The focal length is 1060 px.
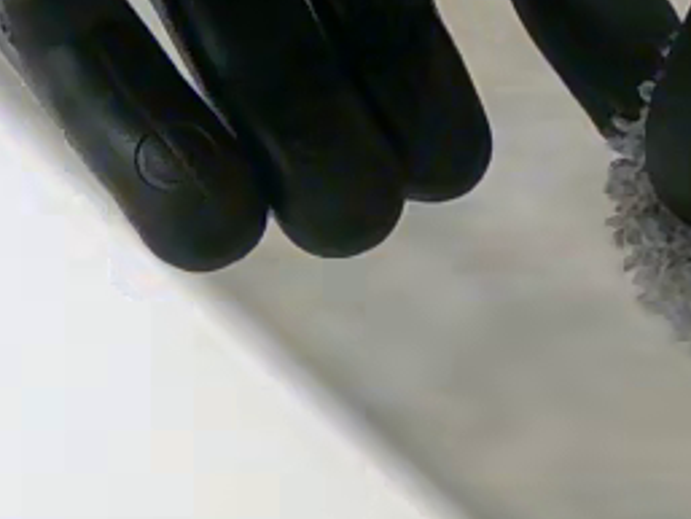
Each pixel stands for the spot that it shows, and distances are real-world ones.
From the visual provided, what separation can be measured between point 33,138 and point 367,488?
23.4 centimetres

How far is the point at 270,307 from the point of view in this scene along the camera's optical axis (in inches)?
19.60

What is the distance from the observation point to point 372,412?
0.481 m

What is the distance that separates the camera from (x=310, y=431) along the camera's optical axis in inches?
19.09

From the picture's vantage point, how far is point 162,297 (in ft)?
1.666

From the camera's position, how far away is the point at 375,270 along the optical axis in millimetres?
485

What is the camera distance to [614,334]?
448mm

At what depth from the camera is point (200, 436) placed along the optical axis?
495mm

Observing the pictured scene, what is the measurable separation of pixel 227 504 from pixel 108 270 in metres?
0.124

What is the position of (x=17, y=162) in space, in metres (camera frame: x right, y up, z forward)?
(-0.158, 0.047, 0.532)

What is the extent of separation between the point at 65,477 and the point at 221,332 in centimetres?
10.0

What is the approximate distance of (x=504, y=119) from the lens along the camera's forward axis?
46.7 cm

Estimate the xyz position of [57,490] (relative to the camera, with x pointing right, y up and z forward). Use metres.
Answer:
(-0.133, -0.108, 0.507)

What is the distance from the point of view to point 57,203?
20.70 inches

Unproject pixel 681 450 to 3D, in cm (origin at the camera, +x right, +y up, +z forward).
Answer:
(14.3, -8.1, 43.7)
